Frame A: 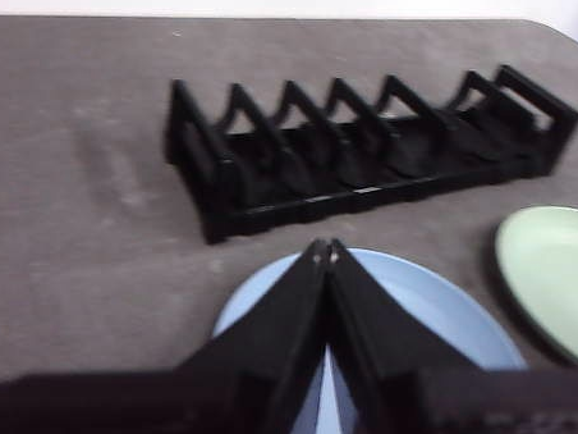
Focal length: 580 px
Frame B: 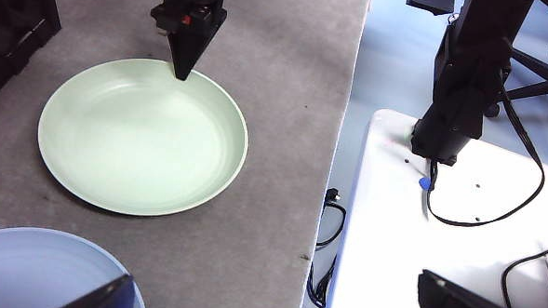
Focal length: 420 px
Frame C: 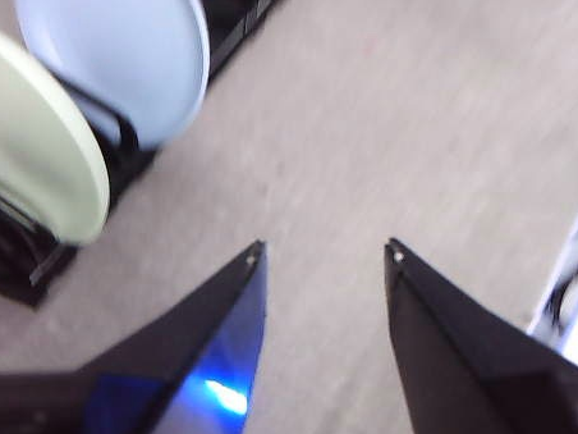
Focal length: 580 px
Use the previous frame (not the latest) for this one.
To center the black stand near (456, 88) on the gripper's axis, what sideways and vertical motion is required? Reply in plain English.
187 millimeters right and 26 millimeters up, then it's aligned.
